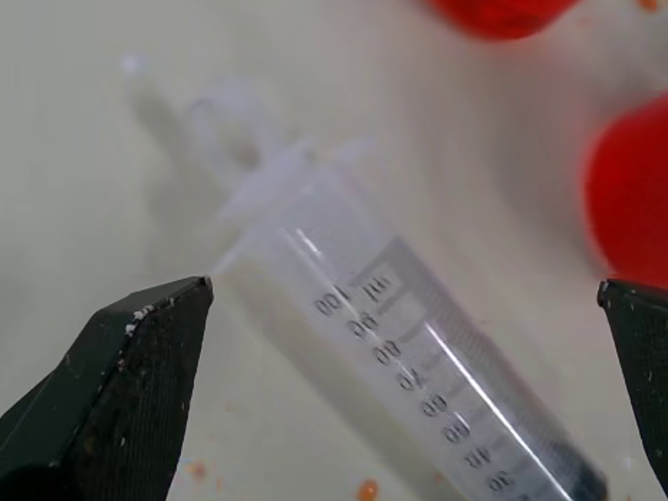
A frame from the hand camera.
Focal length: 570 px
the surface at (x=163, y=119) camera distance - 6 inches
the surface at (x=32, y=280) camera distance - 5 inches
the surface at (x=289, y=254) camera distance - 6 inches
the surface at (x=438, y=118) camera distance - 7 inches
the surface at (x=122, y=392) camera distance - 3 inches
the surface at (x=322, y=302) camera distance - 6 inches
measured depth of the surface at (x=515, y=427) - 6 inches
